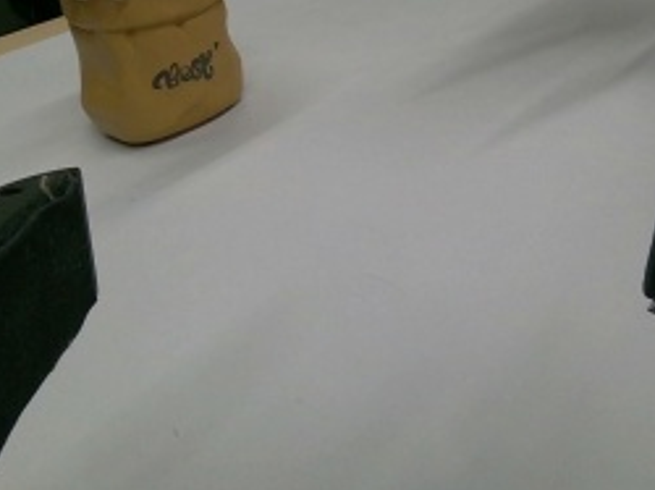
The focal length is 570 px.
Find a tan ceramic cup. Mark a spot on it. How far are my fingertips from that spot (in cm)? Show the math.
Where the fingertips would meet: at (380, 196), depth ≈ 11.2 cm
Tan ceramic cup: at (158, 53), depth ≈ 26.3 cm
Forward = object depth − fingertip depth = 26.3 − 11.2 = 15.1 cm
Right of the fingertips ≈ -8.9 cm
Down from the fingertips ≈ -6.3 cm
Total distance = √(forward² + right² + down²) = √(15.1² + (-8.9)² + (-6.3)²) = 18.6 cm
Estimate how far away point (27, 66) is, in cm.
37.9
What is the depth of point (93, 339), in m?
0.190
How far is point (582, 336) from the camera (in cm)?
17.6
